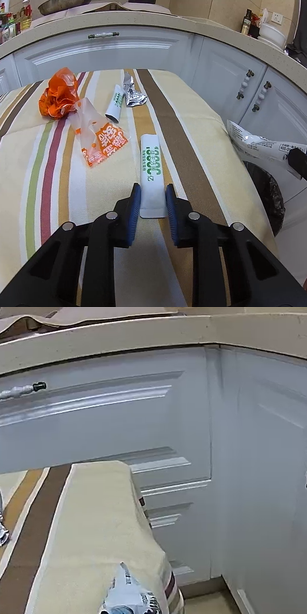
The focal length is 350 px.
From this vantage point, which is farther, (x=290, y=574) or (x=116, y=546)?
(x=290, y=574)

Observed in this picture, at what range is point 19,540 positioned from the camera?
11.45 inches

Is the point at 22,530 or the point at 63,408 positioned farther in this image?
the point at 63,408

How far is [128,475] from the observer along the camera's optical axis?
0.41 metres

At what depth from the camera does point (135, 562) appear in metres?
0.25

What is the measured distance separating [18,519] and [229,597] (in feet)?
2.73

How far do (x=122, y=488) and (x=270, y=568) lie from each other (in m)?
0.42

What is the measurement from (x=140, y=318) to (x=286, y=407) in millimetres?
349

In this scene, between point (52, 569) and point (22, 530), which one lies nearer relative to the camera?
point (52, 569)

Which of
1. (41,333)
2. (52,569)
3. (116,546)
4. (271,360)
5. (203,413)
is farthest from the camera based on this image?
(203,413)

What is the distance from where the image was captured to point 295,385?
48.3 cm

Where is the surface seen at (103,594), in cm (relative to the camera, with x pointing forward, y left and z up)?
(21.9, 3.3, -8.9)

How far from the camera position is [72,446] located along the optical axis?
72.4cm

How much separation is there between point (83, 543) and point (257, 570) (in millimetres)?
543

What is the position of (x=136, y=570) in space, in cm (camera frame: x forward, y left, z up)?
(24.6, 1.2, -7.9)

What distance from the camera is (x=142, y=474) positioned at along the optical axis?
79.1 centimetres

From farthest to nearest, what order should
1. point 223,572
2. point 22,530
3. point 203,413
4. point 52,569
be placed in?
point 223,572
point 203,413
point 22,530
point 52,569

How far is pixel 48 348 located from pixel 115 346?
127 mm

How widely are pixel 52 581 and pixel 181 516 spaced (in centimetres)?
63.7

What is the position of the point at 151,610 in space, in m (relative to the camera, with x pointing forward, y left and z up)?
(0.120, 0.000, -0.054)

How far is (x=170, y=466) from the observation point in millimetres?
799

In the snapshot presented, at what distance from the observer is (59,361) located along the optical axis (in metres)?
0.65

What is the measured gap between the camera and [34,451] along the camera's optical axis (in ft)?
2.31
